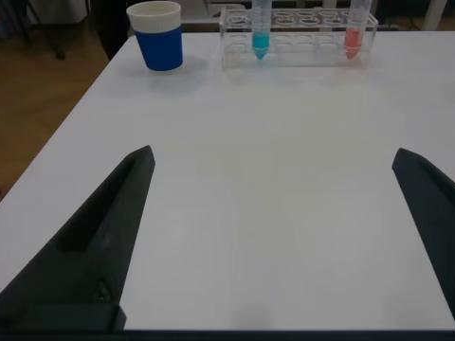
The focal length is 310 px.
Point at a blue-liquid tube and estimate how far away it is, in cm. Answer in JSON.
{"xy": [258, 14], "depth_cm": 44.7}
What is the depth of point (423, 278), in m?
0.24
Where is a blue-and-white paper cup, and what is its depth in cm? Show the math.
Location: (156, 48)
Endpoints: (136, 36), (180, 35)
Size in the image = sqrt((180 - 136)^2 + (36 - 35)^2) = 44 px
Physical size ≈ 6.4 cm
Depth = focal length * physical size / size in the image = 310 * 6.4 / 44 = 45.1 cm
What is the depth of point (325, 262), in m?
0.25
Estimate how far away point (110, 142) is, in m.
0.36
